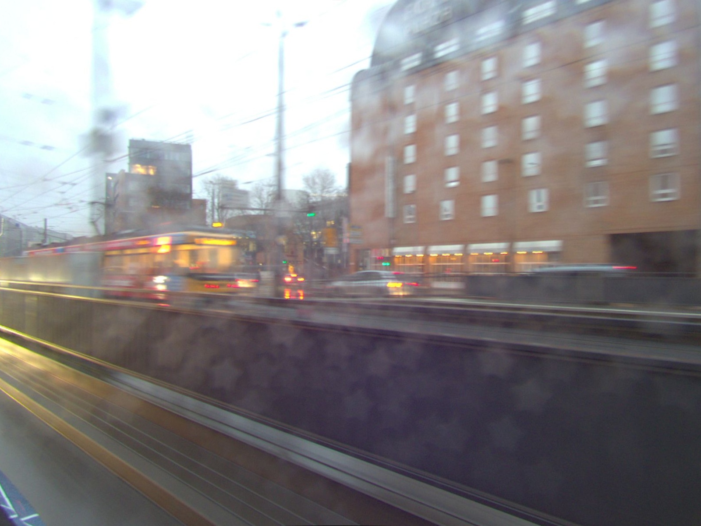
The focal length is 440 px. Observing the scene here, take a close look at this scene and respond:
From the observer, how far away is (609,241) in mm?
30680

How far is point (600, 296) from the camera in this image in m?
14.0

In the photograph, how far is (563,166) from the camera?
3212cm

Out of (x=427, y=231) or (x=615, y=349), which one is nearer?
(x=615, y=349)

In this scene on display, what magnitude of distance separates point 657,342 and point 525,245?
84.3 ft

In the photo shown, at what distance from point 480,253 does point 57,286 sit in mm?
30638

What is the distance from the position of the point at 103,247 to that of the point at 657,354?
77.4ft

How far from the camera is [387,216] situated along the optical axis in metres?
41.4

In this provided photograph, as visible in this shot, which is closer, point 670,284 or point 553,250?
point 670,284

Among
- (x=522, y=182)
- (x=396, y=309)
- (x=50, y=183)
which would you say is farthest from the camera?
(x=522, y=182)

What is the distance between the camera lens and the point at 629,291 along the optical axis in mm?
12595

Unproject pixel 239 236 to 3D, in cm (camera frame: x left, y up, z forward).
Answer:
(461, 106, 1802)

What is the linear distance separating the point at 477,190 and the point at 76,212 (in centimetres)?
3032

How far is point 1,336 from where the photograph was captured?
758 centimetres

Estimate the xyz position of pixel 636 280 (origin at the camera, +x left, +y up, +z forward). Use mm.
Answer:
(-8056, -473, 12489)

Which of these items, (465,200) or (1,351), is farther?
(465,200)

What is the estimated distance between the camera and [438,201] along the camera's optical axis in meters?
39.1

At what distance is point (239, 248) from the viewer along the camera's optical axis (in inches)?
705

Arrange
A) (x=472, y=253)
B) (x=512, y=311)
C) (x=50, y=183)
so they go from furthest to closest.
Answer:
(x=472, y=253)
(x=50, y=183)
(x=512, y=311)

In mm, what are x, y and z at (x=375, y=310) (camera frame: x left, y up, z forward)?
(-813, -1520, 14256)

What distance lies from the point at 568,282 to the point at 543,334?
440cm

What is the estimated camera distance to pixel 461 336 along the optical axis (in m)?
9.90

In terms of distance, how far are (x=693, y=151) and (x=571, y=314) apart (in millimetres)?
24434
